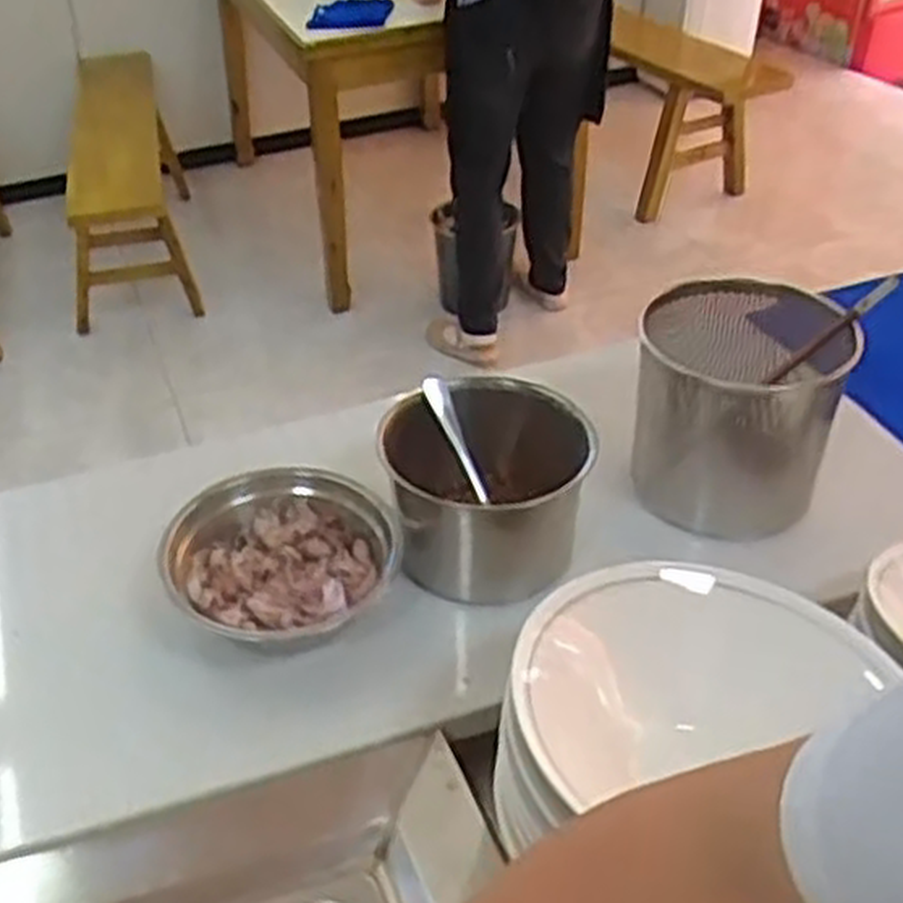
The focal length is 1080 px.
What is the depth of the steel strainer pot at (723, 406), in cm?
85.4
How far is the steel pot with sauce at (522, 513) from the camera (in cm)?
82.2
